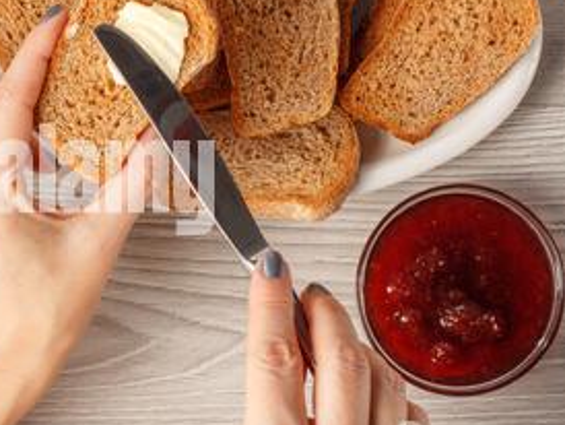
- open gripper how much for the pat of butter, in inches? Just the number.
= 1.4
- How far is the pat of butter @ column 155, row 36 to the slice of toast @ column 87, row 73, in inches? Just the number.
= 1.4
